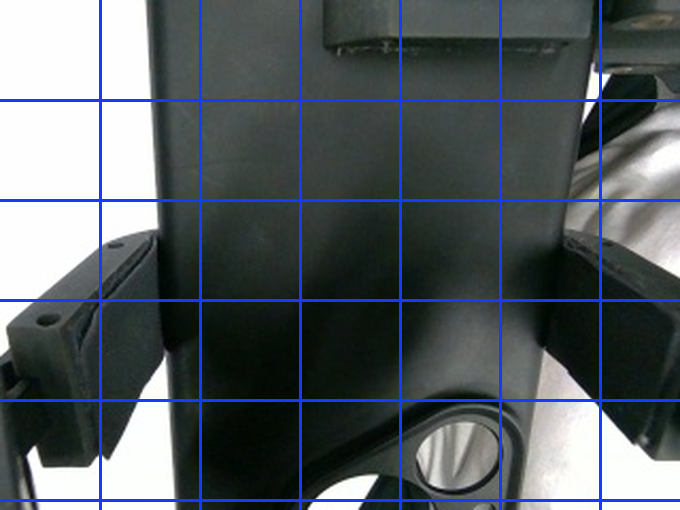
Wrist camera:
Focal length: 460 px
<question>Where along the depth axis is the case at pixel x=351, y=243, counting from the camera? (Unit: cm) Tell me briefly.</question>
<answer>Depth: 8.0 centimetres.</answer>
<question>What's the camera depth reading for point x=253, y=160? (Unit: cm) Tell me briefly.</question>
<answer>Its depth is about 7.6 centimetres.</answer>
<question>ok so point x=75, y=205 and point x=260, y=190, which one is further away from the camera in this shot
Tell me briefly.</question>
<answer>Point x=75, y=205, it's more distant.</answer>
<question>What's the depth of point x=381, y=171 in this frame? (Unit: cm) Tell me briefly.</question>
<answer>Estimated at 7.8 centimetres.</answer>
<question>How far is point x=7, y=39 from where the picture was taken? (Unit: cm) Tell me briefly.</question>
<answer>Its depth is about 14.2 centimetres.</answer>
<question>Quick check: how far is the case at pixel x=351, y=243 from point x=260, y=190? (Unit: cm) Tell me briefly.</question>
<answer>Just about 1.8 centimetres.</answer>
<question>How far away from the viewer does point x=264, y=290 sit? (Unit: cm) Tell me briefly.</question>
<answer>Its depth is about 8.2 centimetres.</answer>
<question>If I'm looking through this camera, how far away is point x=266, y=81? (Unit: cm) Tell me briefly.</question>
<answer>Somewhere near 7.3 centimetres.</answer>
